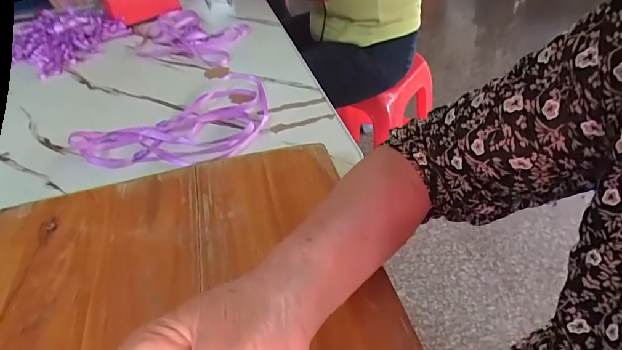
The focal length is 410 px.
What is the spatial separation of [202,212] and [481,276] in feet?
3.361

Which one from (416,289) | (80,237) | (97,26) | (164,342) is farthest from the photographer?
(416,289)

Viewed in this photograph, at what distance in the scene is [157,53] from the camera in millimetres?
802

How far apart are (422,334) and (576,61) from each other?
965 millimetres

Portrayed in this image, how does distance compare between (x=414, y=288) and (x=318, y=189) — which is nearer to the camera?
(x=318, y=189)

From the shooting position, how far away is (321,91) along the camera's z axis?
630 millimetres

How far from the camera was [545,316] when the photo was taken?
1.063 meters

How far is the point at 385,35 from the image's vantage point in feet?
3.434

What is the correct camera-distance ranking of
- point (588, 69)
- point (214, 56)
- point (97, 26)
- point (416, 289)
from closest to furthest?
point (588, 69), point (214, 56), point (97, 26), point (416, 289)

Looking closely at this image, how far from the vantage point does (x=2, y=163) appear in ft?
1.790

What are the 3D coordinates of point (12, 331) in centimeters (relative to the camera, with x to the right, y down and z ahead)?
(-22.5, 11.8, 30.7)

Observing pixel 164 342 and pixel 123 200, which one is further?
pixel 123 200

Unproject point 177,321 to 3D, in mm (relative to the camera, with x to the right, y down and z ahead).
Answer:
(-57, 62, 173)

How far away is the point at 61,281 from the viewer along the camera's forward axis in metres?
0.341

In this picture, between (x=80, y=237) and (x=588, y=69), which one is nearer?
(x=588, y=69)

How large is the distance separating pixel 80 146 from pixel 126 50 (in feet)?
1.110

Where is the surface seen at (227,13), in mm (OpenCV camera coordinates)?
(-198, -382, 965)

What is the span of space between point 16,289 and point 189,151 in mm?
249

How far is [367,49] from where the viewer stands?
3.508 feet

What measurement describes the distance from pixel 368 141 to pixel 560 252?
857 mm

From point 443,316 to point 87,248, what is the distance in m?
0.974

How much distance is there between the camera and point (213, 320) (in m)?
0.171

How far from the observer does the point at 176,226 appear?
0.375 m
